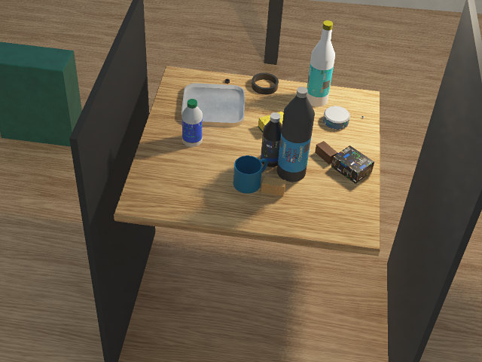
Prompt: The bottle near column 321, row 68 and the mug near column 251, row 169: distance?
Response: 43cm

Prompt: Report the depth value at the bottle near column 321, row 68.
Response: 234cm

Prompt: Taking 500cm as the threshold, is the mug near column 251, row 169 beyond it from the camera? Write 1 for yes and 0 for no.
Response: 0

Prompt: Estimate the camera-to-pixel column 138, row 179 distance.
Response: 216cm

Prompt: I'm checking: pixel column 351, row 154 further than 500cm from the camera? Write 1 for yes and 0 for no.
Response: 0

